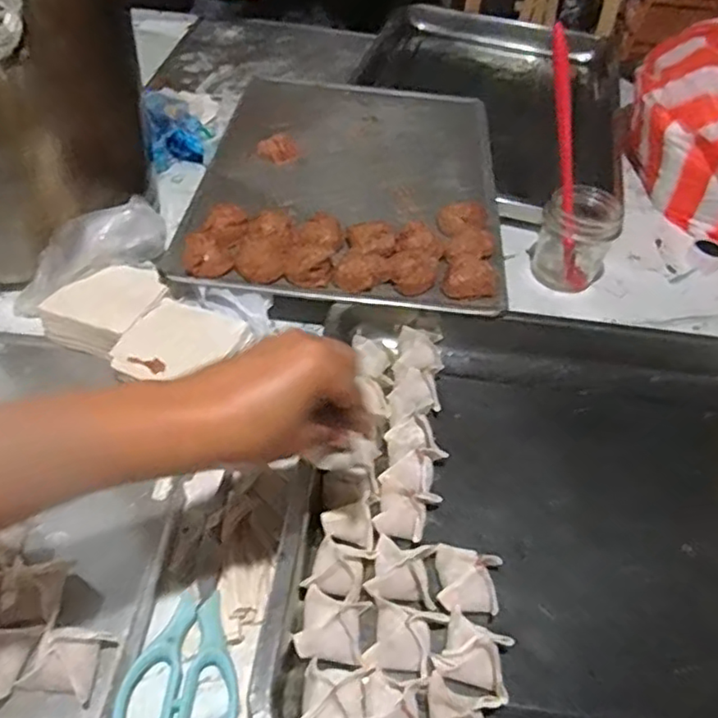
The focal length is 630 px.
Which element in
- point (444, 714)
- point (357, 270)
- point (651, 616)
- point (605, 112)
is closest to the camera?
point (444, 714)

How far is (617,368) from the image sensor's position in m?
0.604

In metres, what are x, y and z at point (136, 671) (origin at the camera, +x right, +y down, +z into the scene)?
(-0.135, 0.190, 0.382)

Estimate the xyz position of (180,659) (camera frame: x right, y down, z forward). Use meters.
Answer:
(-0.111, 0.187, 0.390)

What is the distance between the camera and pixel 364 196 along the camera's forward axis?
718 mm

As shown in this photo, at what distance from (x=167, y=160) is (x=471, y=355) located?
0.454 m

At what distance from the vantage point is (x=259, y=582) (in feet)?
1.403

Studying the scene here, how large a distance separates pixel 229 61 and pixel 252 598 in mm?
918

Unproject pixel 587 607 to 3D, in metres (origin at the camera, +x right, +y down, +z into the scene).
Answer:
(0.163, 0.177, 0.448)

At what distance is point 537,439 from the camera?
0.554m

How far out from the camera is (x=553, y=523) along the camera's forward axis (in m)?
0.498

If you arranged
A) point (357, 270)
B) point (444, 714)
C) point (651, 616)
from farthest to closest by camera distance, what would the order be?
point (357, 270) → point (651, 616) → point (444, 714)

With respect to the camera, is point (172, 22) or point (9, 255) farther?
point (172, 22)

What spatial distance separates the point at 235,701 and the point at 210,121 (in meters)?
0.748

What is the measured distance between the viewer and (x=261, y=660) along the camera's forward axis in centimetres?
36.2

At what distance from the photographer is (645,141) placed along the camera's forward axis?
849 mm

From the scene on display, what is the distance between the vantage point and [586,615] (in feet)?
1.457

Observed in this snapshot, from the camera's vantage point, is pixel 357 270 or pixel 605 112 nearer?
pixel 357 270

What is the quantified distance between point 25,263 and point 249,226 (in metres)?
0.219

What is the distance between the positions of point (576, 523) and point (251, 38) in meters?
1.000

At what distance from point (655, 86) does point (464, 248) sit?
42.8 cm

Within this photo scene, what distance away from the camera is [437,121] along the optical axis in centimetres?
85.7

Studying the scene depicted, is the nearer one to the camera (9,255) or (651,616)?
(651,616)
